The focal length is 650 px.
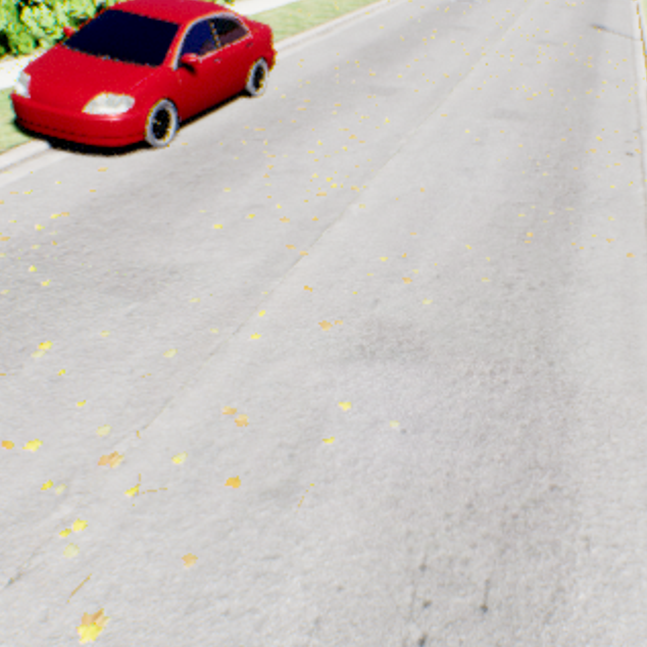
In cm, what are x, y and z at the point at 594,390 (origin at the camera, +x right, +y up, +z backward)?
(254, -63, -580)

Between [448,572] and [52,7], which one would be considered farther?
[52,7]

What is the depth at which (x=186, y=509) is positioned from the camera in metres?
4.84

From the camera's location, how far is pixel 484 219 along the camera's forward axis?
28.1 ft

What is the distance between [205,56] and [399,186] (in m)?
3.88

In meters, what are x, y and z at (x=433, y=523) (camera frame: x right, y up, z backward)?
(0.81, -1.40, -4.67)

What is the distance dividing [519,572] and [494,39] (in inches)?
690

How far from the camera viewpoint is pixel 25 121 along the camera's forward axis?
31.8 ft

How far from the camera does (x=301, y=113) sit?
11.8 metres

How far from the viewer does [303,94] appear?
12693 mm

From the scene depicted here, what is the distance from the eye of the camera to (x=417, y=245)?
793 centimetres

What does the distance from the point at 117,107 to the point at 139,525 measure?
6.45m

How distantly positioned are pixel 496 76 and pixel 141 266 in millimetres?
10842

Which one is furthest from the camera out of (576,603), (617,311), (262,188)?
(262,188)

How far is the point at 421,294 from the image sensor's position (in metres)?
7.05

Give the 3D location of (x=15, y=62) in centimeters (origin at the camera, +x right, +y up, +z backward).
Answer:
(-551, 487, -1297)

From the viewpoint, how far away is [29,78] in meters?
9.59

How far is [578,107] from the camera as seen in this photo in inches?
517

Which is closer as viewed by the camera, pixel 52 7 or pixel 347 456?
pixel 347 456

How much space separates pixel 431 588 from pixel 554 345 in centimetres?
301

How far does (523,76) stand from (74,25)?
32.5 ft

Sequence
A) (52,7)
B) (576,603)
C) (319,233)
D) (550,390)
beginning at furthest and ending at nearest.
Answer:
(52,7) > (319,233) > (550,390) > (576,603)

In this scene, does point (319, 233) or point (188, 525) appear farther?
point (319, 233)
